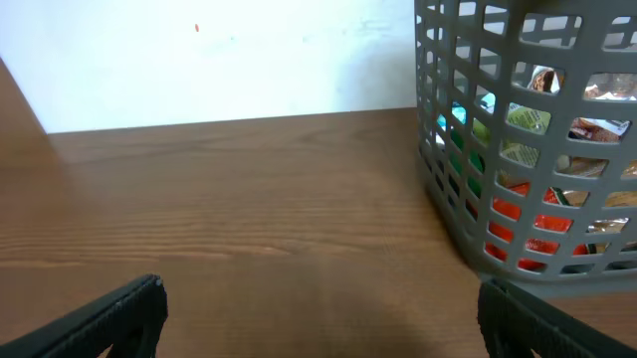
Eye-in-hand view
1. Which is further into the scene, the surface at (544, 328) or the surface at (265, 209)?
surface at (265, 209)
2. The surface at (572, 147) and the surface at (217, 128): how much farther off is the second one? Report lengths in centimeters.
43.1
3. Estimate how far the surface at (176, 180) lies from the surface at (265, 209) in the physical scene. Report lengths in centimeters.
15.8
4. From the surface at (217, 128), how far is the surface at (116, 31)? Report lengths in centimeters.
22.4
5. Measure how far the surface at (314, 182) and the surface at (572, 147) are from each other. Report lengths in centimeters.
29.9
